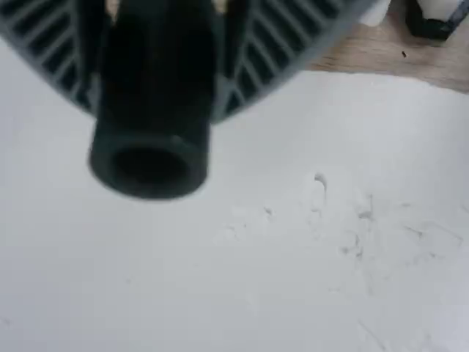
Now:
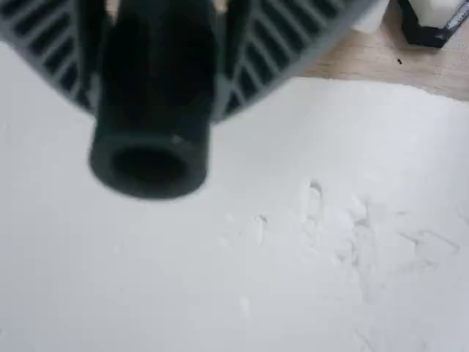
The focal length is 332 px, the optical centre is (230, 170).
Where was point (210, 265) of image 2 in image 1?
[215, 259]
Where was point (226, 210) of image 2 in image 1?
[230, 204]
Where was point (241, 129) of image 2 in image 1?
[245, 123]
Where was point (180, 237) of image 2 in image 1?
[185, 231]
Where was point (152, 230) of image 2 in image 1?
[157, 224]
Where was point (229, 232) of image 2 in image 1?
[234, 225]
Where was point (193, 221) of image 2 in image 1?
[198, 215]
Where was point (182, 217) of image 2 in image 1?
[187, 211]
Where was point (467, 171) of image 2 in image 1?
out of view
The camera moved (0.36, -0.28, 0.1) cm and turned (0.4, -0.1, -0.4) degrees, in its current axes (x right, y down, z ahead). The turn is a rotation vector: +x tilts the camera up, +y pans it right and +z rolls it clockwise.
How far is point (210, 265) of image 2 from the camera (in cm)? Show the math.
Match in image 1: (215, 259)
Lens distortion: small
Corrected for the turn = (215, 259) rotated by (-0.4, 0.1, 0.4) degrees = (215, 261)
Shift in x = 215 - 210 = 5 px, too small to triangulate
Depth by eye ≈ 24.8 cm
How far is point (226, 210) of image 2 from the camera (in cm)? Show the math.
Match in image 1: (230, 204)
Lens distortion: small
Corrected for the turn = (230, 204) rotated by (-0.4, 0.1, 0.4) degrees = (230, 206)
Shift in x = 230 - 226 = 4 px, too small to triangulate
Depth by eye ≈ 24.1 cm
